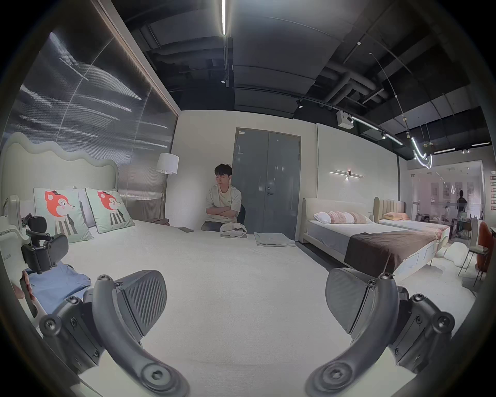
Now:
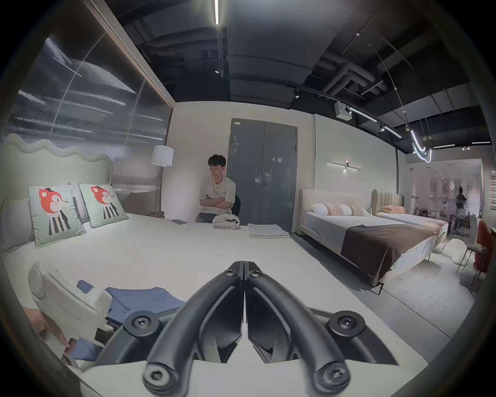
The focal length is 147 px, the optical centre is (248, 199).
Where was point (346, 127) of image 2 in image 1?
[348, 136]
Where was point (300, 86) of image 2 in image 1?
[303, 96]
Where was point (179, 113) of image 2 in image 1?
[184, 121]
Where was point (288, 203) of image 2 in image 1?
[292, 212]
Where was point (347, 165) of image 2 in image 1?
[349, 173]
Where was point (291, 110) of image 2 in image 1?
[294, 119]
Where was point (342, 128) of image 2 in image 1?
[344, 136]
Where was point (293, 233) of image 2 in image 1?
[297, 241]
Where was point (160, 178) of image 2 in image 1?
[165, 186]
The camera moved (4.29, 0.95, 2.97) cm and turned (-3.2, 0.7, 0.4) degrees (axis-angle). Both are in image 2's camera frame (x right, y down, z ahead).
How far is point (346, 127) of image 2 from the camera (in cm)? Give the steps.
Same point in image 1: (348, 136)
Lens distortion: too large to triangulate
Depth ≈ 295.4 cm
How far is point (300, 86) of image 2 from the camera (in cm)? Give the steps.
Same point in image 1: (303, 96)
Lens distortion: too large to triangulate
Depth ≈ 200.0 cm
